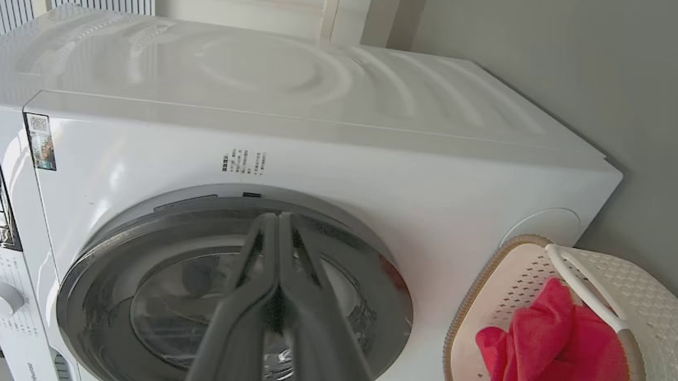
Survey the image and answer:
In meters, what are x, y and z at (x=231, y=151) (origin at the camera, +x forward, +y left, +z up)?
(0.428, 0.118, 0.043)

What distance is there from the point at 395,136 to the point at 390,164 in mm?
41

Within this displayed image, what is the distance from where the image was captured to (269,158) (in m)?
0.441

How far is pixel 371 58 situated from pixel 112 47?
45.9 cm

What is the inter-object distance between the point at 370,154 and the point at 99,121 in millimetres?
290

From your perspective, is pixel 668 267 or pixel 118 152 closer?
pixel 118 152

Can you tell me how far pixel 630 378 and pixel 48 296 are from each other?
0.661 m

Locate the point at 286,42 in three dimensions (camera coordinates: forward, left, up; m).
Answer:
(0.776, 0.103, 0.286)

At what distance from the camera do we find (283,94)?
0.532 meters

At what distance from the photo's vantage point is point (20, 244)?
44.5 cm

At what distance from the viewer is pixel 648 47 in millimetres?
567

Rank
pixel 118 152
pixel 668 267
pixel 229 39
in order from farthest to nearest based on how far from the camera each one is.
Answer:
pixel 229 39 > pixel 668 267 > pixel 118 152

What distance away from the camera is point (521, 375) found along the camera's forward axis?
47.7 centimetres

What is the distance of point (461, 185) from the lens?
51.3cm

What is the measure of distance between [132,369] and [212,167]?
0.382m

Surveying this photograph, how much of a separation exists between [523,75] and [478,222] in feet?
1.214

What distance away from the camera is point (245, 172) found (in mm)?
445

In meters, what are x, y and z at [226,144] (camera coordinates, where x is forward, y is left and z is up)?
(0.421, 0.121, 0.050)

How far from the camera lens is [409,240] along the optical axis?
546mm

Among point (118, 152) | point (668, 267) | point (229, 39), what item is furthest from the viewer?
point (229, 39)

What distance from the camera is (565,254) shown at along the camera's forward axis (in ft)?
1.598

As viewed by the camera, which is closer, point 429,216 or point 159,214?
point 159,214

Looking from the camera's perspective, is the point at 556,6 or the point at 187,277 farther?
the point at 556,6
